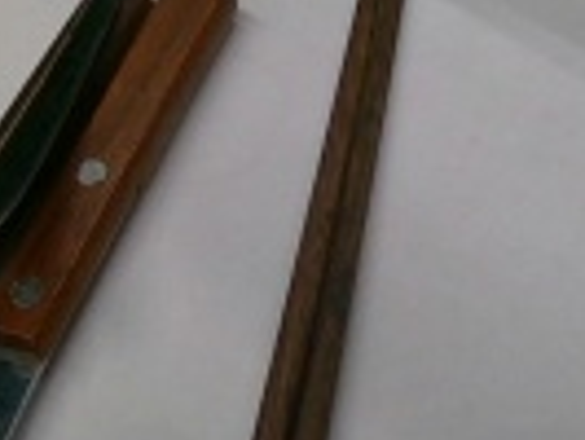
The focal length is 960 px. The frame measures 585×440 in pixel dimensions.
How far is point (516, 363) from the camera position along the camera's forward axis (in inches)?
6.08

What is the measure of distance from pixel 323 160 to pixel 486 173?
1.22 inches

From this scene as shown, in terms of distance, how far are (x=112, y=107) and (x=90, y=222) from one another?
27 mm

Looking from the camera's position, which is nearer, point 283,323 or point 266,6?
point 283,323

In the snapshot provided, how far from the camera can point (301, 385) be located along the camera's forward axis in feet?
0.50

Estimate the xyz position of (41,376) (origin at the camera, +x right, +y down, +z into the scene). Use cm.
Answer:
(-4.1, 2.6, 15.7)

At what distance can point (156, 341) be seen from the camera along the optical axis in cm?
16.1

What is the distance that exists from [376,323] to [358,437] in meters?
0.02

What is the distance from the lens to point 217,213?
179 mm

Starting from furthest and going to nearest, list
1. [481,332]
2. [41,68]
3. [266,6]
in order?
[266,6] → [41,68] → [481,332]

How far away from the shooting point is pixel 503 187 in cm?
17.9

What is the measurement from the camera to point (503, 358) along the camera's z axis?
0.15 m

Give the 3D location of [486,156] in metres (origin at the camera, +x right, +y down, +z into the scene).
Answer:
(0.037, -0.012, 0.185)

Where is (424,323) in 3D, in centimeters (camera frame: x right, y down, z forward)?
(2.2, 1.7, 16.0)

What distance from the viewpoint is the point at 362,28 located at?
0.21m

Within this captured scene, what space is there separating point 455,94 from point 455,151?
0.02 meters

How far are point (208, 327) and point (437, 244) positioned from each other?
43 mm

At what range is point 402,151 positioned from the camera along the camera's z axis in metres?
0.19

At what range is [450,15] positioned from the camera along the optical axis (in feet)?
0.70

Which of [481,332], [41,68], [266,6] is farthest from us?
[266,6]

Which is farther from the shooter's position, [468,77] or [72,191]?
[468,77]
